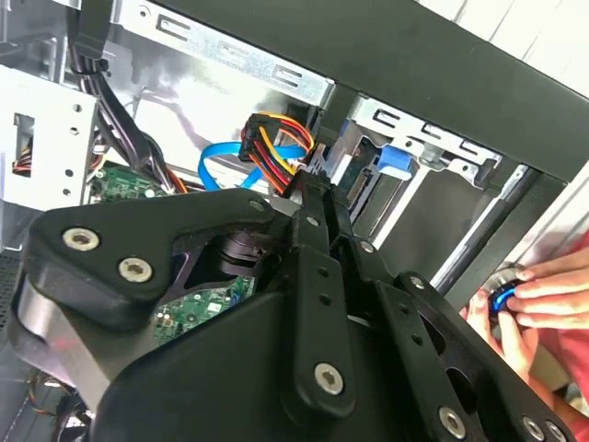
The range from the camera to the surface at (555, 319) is 15.9 inches.
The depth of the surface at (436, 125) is 6.3 inches.
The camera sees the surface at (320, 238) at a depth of 4.4 inches.
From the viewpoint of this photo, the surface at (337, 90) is 5.9 inches away.
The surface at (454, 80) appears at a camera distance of 5.9 inches.
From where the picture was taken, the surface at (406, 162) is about 7.2 inches away.
